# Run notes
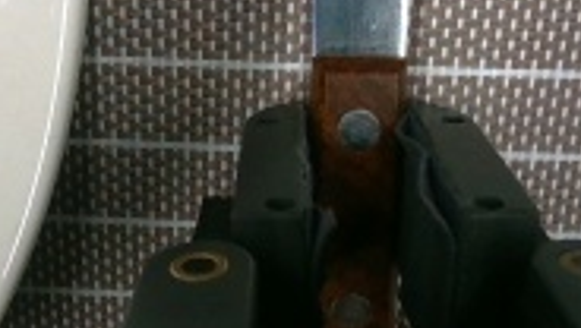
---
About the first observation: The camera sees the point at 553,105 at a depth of 105 millimetres.
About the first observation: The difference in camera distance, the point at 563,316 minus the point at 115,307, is -55 millimetres.
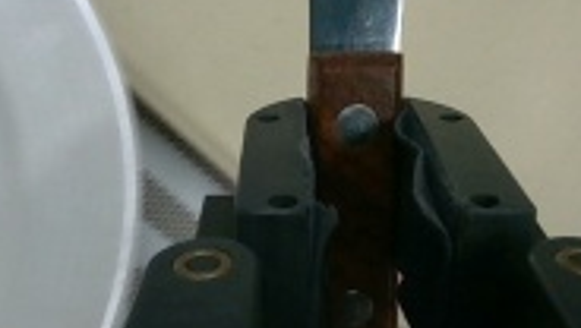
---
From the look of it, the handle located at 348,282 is 99 millimetres from the camera.
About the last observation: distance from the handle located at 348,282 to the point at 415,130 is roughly 24 millimetres
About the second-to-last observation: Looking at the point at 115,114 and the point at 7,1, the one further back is the point at 115,114.
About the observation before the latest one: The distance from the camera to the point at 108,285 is 119 millimetres.
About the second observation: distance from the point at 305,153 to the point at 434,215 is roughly 19 millimetres
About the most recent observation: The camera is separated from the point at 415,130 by 95 millimetres.
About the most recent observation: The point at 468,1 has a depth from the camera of 247 millimetres.
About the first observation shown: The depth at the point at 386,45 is 95 millimetres.
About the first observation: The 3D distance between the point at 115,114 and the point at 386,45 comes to 44 millimetres.
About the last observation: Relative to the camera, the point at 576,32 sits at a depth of 255 millimetres.
